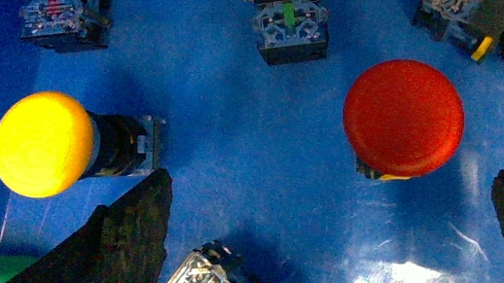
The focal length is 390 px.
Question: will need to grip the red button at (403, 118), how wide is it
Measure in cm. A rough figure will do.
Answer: About 4 cm.

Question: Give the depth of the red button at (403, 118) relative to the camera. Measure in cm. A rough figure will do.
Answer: About 12 cm.

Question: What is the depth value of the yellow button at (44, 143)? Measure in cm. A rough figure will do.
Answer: About 13 cm.

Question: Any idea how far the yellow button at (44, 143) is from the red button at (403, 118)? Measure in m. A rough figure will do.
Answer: About 0.12 m.

